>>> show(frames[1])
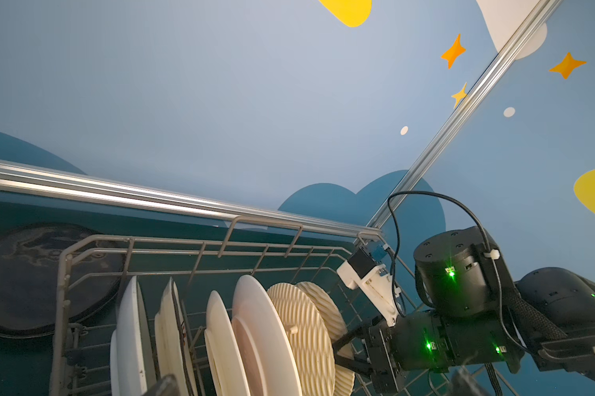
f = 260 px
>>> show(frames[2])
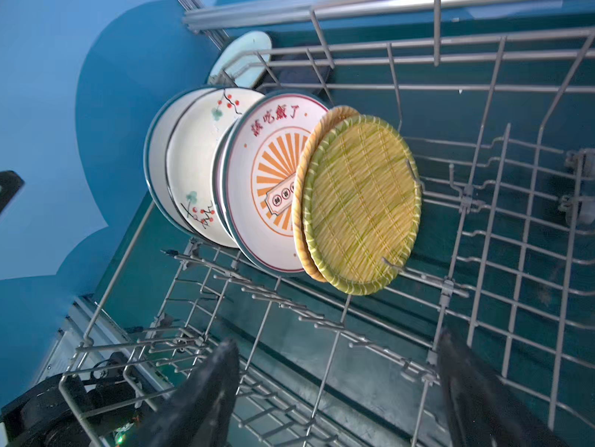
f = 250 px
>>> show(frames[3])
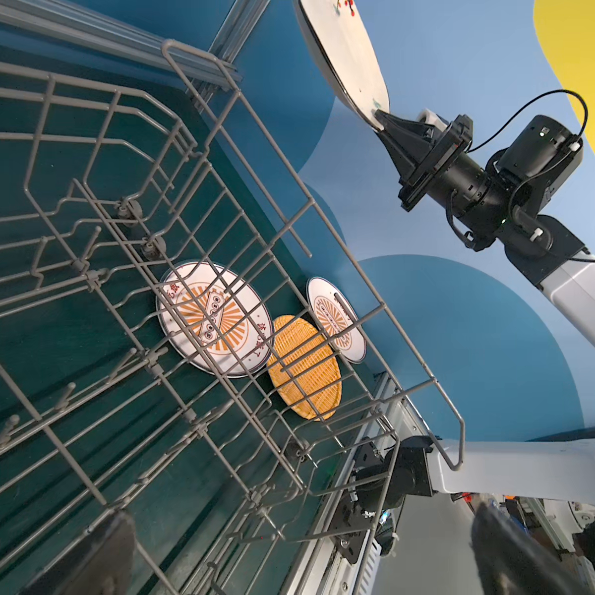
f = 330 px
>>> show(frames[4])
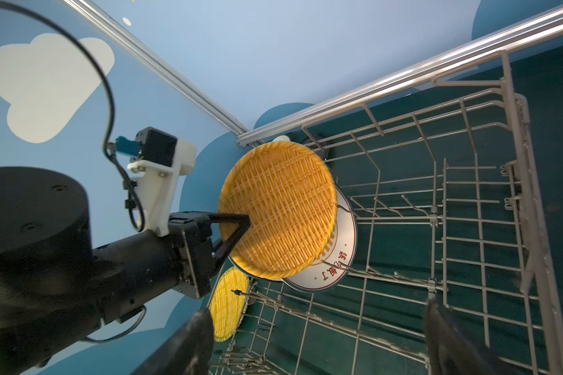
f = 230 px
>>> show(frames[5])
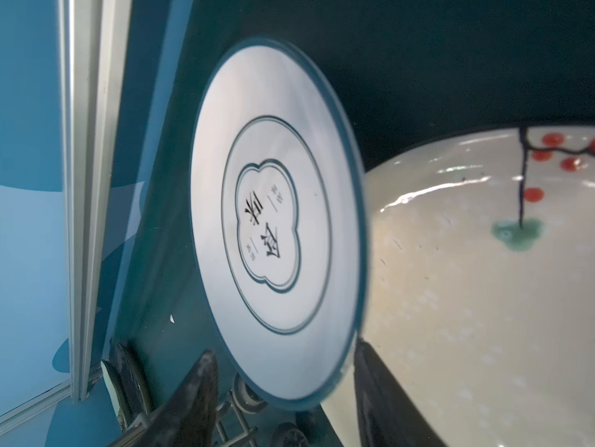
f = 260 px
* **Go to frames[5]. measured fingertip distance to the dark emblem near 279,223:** 3 in.
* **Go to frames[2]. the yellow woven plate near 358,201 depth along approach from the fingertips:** 7 in.
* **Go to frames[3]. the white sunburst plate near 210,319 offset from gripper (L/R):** Left by 5 in.
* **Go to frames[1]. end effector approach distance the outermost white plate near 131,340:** 3 in.
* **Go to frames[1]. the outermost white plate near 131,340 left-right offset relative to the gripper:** Left by 5 in.
